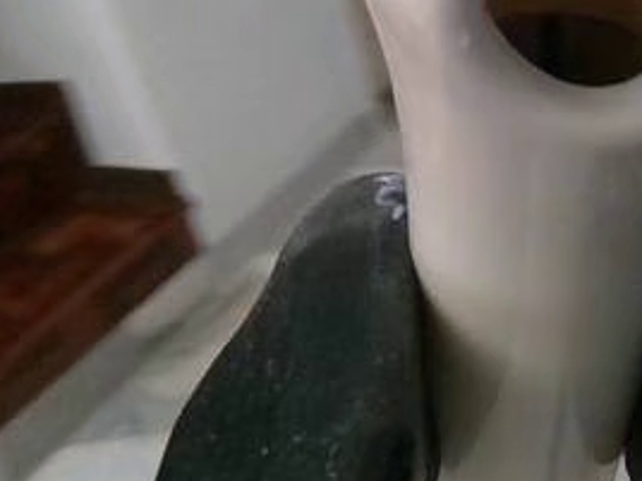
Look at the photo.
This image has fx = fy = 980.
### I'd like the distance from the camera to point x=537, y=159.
Looks like 61 mm.

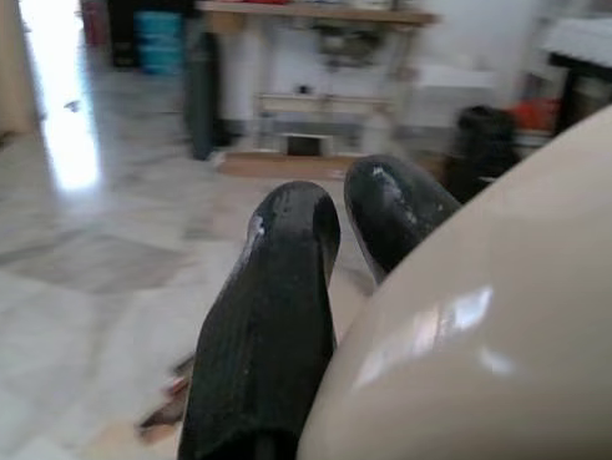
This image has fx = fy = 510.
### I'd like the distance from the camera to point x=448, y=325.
Looks like 65 mm.

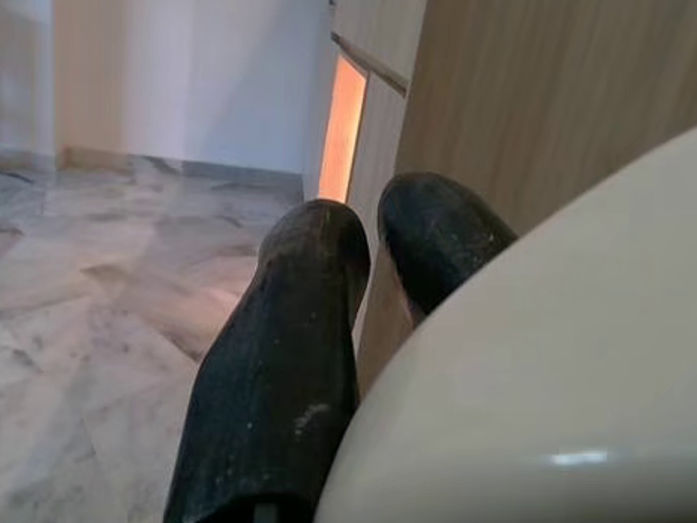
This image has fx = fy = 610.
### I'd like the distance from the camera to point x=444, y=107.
Looks like 807 mm.

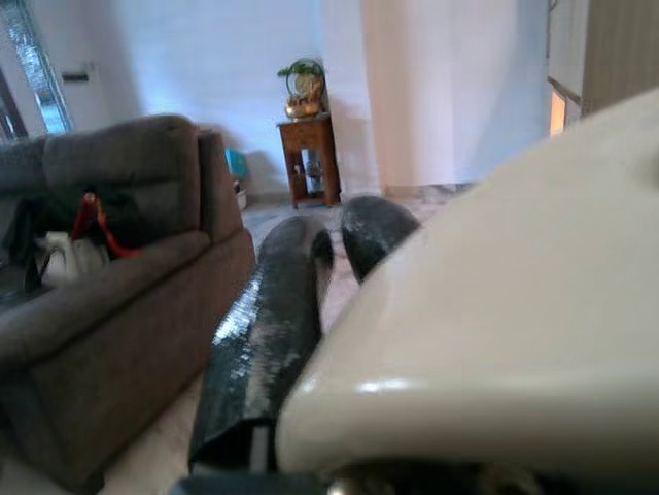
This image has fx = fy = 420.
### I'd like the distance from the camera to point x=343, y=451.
Looks like 68 mm.

